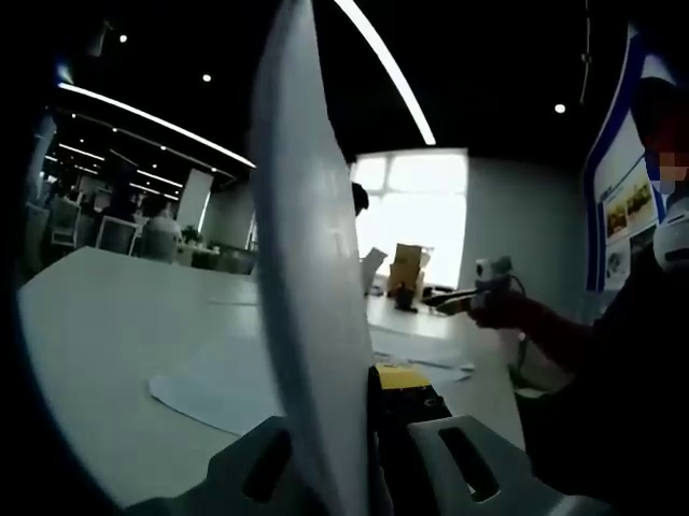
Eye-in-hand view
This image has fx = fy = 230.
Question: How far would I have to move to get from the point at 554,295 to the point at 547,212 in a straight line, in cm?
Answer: 90.2cm

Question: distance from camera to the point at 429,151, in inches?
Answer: 108.3in

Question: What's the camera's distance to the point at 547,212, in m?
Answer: 1.853m

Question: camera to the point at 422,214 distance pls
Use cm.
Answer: 267.8cm

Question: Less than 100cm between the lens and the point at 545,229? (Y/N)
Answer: N

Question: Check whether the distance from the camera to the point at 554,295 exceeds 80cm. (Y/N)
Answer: Y

